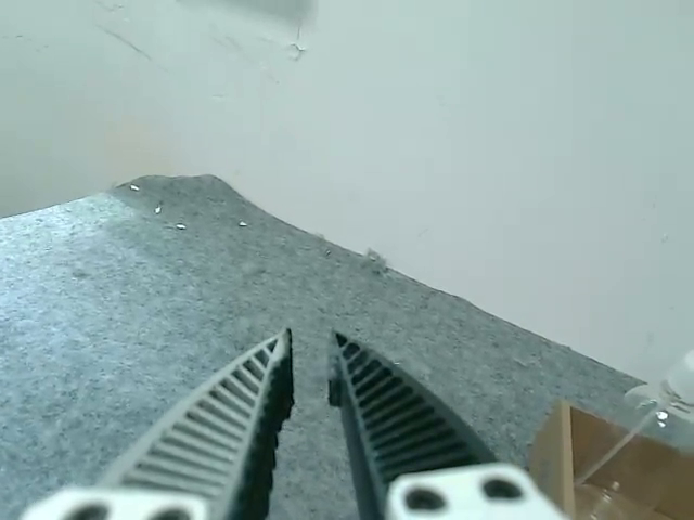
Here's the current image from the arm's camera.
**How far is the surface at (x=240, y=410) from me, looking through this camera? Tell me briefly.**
Close to 9.7 cm.

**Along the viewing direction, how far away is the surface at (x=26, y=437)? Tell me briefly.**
About 24.0 cm from the camera.

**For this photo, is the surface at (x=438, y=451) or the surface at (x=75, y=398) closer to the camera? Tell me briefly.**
Closer: the surface at (x=438, y=451)

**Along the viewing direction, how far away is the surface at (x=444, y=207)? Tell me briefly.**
Maybe 50.9 cm.

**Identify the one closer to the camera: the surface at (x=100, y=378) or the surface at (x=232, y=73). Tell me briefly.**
The surface at (x=100, y=378) is closer.

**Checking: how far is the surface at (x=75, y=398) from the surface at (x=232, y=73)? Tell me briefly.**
About 44.9 cm.

